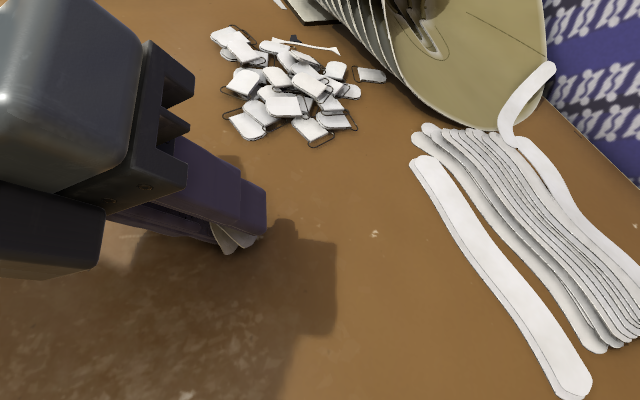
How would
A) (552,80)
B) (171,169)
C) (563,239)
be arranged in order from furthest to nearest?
(552,80) → (563,239) → (171,169)

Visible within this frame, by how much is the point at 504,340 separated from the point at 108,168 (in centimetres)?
23.5

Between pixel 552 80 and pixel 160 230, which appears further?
pixel 552 80

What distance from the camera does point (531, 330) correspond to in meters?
0.21

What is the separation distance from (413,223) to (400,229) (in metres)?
0.01

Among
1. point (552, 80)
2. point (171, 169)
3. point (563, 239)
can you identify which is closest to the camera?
point (171, 169)

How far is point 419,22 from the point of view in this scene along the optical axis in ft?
1.27

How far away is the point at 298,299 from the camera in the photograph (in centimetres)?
20.0

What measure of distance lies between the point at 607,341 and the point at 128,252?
31.2 cm

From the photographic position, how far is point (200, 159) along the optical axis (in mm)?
151

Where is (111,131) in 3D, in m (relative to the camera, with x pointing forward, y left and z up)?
(0.088, 0.056, 0.018)

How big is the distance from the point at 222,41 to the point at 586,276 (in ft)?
1.22

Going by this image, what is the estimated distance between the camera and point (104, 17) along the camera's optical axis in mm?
94

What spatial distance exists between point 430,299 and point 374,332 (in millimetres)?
47

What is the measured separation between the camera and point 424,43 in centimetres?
37.1

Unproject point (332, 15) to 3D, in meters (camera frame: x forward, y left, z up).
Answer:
(0.368, -0.014, 0.207)

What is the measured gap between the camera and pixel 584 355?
0.21 metres

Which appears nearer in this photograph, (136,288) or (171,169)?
(171,169)

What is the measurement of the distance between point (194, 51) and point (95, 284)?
0.761 feet

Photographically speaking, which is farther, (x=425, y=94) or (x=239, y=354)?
(x=425, y=94)

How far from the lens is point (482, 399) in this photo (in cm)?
18.7

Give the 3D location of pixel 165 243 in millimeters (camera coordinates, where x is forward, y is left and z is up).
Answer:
(203, 96, -27)

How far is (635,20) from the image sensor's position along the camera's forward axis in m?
0.31
